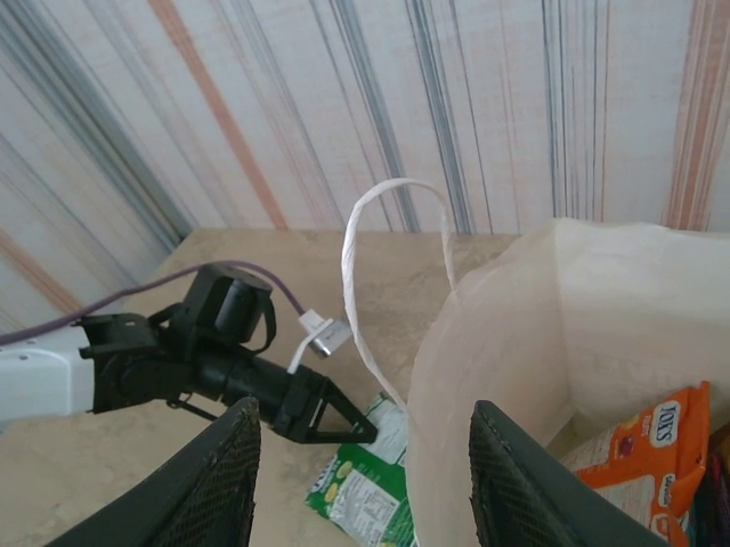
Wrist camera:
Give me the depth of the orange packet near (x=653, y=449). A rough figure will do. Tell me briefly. The orange packet near (x=653, y=449) sits about 0.27m away.
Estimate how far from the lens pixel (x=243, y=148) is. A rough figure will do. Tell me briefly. Estimated at 0.74m.
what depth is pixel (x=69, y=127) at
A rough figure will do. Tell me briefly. The depth is 0.79m.
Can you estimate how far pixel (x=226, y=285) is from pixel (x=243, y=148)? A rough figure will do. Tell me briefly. Roughly 0.39m.
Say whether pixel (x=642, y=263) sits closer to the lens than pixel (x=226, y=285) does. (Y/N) Y
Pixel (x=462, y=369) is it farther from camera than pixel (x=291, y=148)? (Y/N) N
